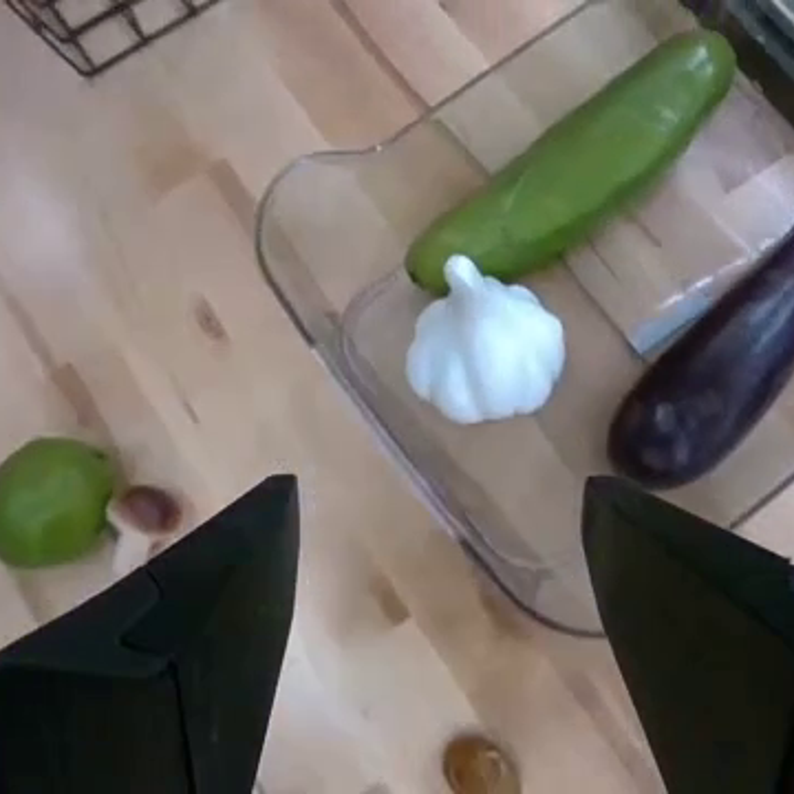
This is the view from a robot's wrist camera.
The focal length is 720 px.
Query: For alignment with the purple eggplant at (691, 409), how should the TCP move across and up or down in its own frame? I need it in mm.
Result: Shift 100mm to the right and 42mm down.
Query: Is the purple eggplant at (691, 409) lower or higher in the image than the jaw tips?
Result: The purple eggplant at (691, 409) is higher in the image.
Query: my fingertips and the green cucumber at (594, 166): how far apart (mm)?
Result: Estimated at 215mm.
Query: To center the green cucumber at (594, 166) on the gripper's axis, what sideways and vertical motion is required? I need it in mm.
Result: Shift 69mm to the right and 41mm up.
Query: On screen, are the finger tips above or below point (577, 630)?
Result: In the picture, the finger tips are above point (577, 630).
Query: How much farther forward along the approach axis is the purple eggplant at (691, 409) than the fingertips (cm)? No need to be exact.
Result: Looks like 15cm.
